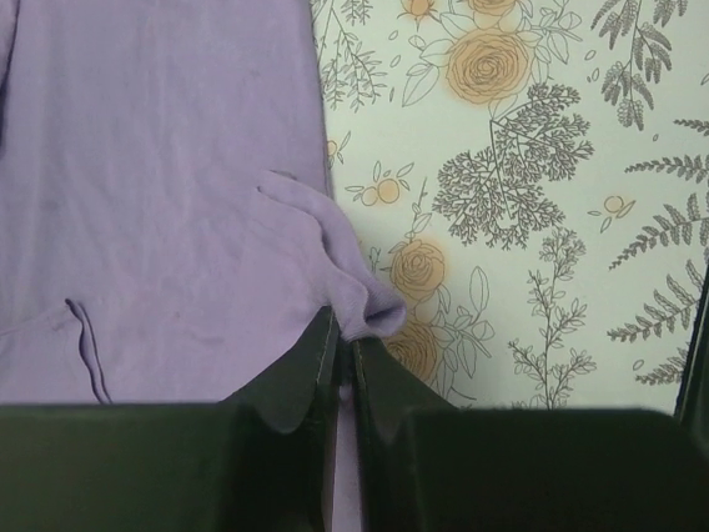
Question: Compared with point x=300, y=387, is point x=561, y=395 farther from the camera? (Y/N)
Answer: Y

